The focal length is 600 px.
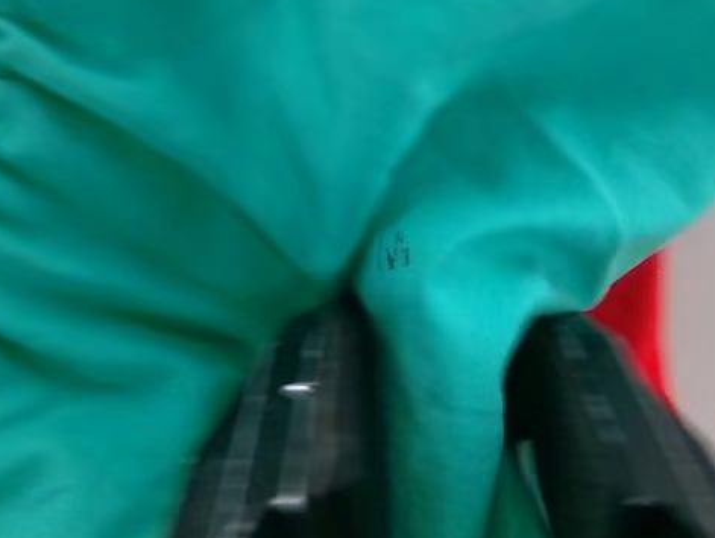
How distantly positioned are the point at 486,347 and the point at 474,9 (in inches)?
1.57

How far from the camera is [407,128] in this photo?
0.241 feet

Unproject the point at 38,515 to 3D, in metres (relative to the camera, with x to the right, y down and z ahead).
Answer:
(-0.045, 0.035, 0.085)

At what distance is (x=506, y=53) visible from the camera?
73 mm

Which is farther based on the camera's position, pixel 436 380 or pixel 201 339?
pixel 201 339

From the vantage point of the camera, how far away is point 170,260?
0.289 ft

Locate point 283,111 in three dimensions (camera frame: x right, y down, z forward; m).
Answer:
(-0.010, -0.021, 0.077)

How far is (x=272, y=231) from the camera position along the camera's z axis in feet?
0.276

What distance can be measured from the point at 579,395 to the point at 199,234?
0.181ft

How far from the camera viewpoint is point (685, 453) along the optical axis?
6.1 cm

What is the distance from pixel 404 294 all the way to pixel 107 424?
1.97 inches

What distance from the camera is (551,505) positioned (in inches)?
2.71

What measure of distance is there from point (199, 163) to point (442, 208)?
3.4 cm

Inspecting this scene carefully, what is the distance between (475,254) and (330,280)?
0.021 meters

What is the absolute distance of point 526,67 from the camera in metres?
0.074

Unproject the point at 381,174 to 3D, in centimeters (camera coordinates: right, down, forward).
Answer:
(0.3, -1.2, 7.6)

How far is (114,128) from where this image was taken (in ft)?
0.268

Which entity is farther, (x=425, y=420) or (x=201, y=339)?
(x=201, y=339)

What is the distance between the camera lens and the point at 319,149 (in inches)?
3.04

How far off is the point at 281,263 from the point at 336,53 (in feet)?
0.100
